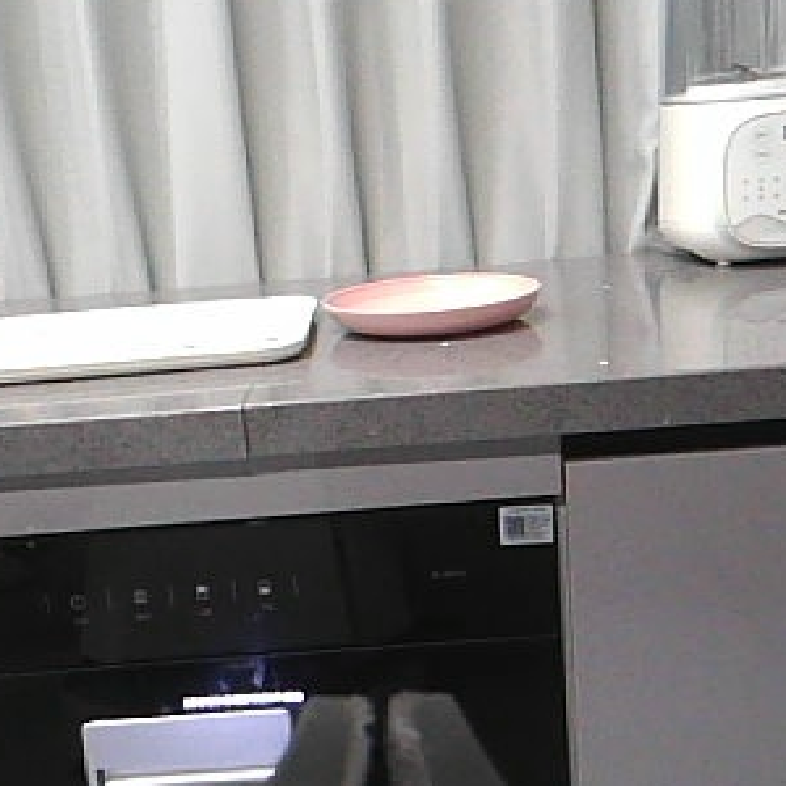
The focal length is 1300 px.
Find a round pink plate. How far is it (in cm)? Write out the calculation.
Pixel: (496, 299)
Endpoints: (329, 311), (533, 299)
Span in the image = √((533 − 329)² + (311 − 299)²) = 204 px
True span ≈ 17.9 cm
Depth = focal length × true span / span in the image = 1300 × 17.9 / 204 = 114.1 cm
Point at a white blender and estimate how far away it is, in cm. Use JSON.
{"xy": [763, 148], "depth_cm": 129.8}
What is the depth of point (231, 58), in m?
1.483
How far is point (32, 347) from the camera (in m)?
1.214
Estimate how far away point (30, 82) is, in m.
1.520
